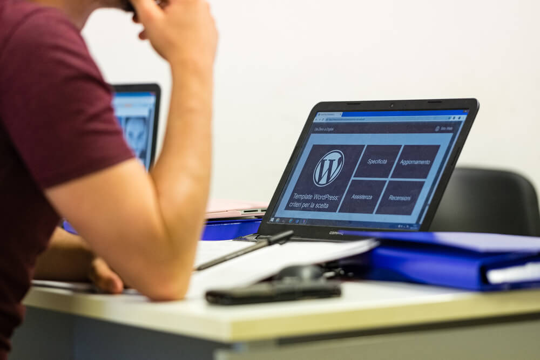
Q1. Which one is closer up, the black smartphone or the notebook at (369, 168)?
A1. black smartphone

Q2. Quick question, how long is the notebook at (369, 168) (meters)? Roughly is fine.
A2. 0.4

